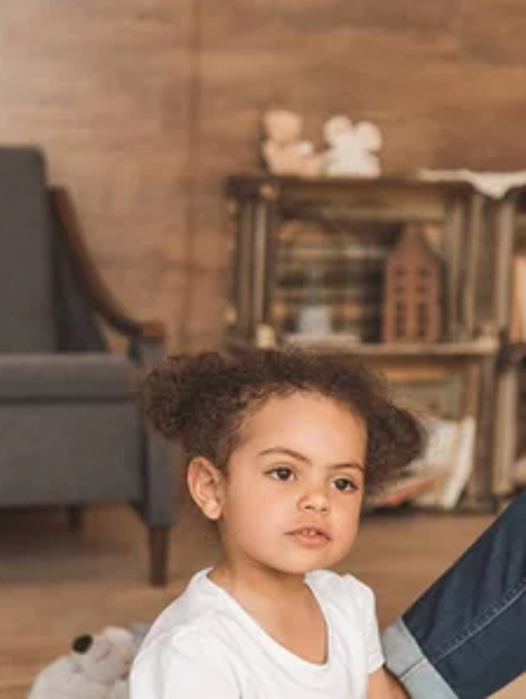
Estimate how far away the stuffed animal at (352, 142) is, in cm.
439.1
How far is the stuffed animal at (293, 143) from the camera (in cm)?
433.2
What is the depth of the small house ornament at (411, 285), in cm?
438.7
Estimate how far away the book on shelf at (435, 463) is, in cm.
446.1
